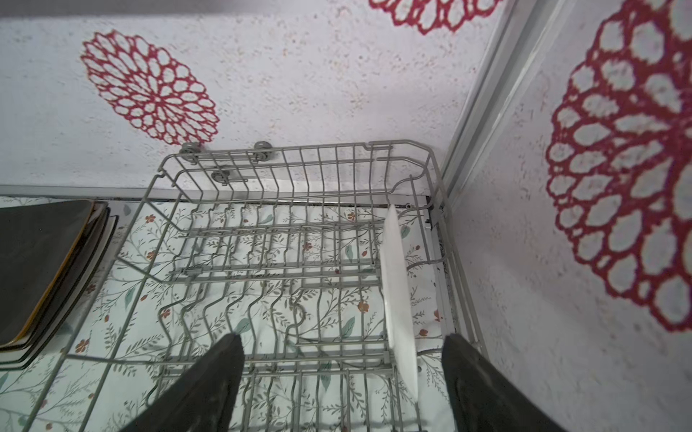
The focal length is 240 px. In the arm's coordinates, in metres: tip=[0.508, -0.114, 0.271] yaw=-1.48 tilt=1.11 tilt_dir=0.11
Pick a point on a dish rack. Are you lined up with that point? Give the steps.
Dish rack: at (251, 257)
Spot straight below the gripper: (348, 384)
Error right in the image ~ -0.153 m
Error up in the image ~ 0.161 m
Image right, in the arm's axes = (cos(yaw), sin(yaw)) = (cos(-1.48), sin(-1.48)) = (0.091, -0.996)
Image up, in the arm's axes = (-sin(yaw), cos(yaw)) = (0.996, 0.091)
Move = error right * image right + error up * image up = -0.153 * (0.091, -0.996) + 0.161 * (0.996, 0.091) = (0.146, 0.167) m
New position = tip + move = (0.508, -0.114) + (0.146, 0.167) = (0.654, 0.053) m
Distance to move = sqrt(0.146**2 + 0.167**2) = 0.222 m
Lined up (within 0.02 m)? 0.222 >= 0.02, so no
